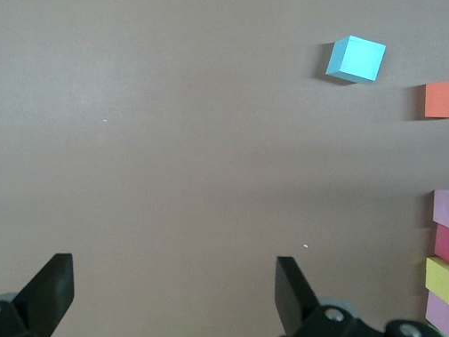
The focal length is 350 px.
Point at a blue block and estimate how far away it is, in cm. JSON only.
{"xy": [356, 57], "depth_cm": 55.2}
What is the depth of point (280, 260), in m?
0.15
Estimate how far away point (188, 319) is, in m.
0.66
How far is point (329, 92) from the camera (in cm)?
61.8
